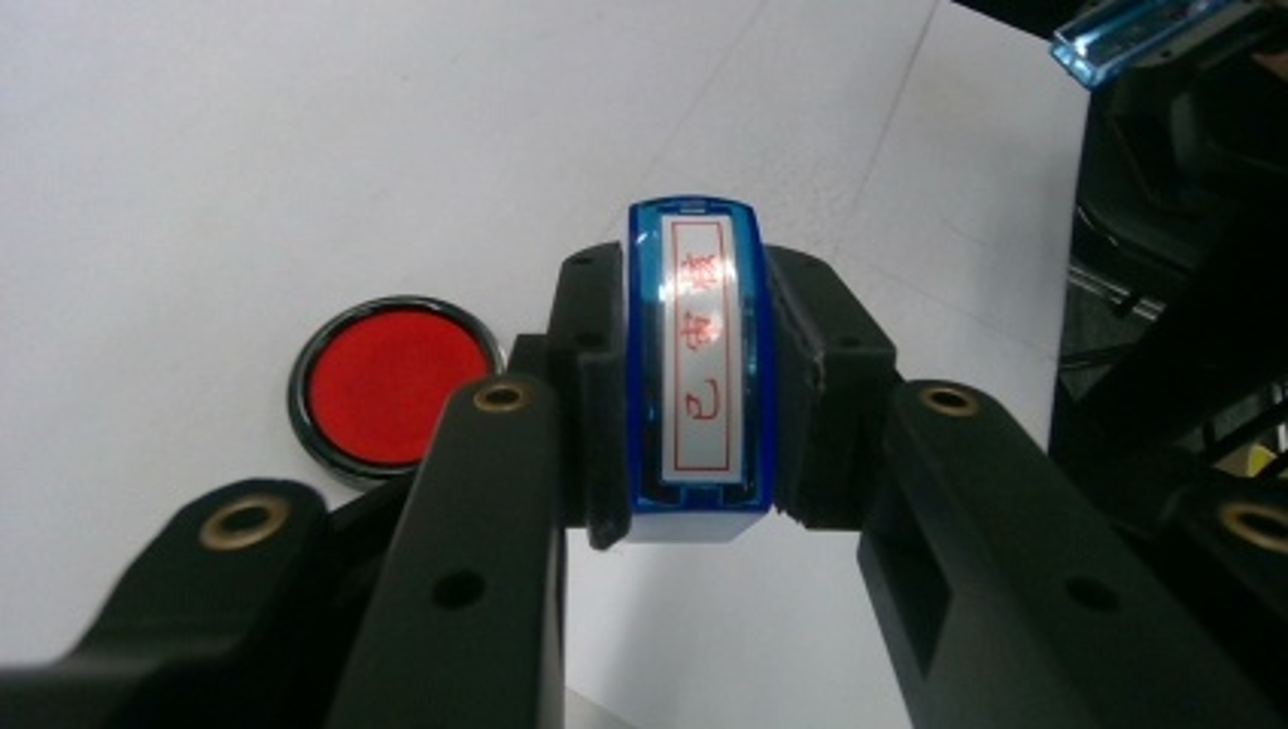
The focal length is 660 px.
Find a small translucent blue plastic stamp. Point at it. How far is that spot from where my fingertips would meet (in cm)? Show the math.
Where the fingertips would meet: at (673, 336), depth ≈ 10.8 cm
Small translucent blue plastic stamp: at (700, 326), depth ≈ 10.0 cm
Forward = object depth - fingertip depth = 10.0 - 10.8 = -0.8 cm
Right of the fingertips ≈ 0.4 cm
Down from the fingertips ≈ -0.1 cm
Straight-line distance = √(forward² + right² + down²) = √((-0.8)² + 0.4² + (-0.1)²) = 0.9 cm
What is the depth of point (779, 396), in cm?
10.0
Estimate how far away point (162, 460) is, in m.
0.201
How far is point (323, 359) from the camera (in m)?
0.213
